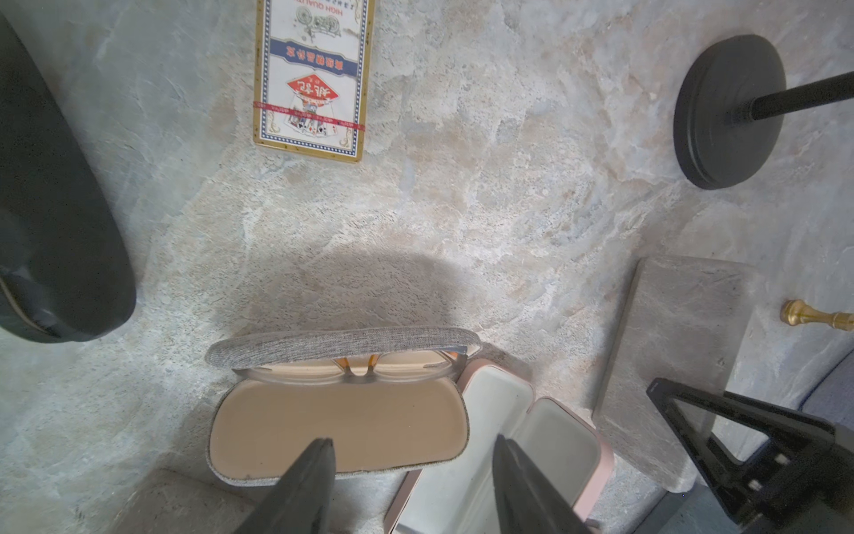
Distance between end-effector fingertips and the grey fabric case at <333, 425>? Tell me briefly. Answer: Something like 113 mm.
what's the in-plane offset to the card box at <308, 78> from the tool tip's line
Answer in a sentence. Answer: 58 mm to the left and 107 mm up should do it.
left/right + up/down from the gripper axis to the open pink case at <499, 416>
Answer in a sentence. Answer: To line the gripper up with the open pink case at <499, 416> in its own frame, it should move 72 mm to the right and 123 mm down.
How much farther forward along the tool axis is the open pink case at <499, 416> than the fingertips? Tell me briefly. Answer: 115 mm along the approach axis.
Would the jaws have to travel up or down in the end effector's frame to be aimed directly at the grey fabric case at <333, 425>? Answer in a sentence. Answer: In the tool frame, the vertical direction toward the grey fabric case at <333, 425> is down.
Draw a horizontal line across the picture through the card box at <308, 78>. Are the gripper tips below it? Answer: Yes.
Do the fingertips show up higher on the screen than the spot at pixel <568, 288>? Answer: No.
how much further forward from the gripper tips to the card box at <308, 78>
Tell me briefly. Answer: Roughly 130 mm ahead of the tips.
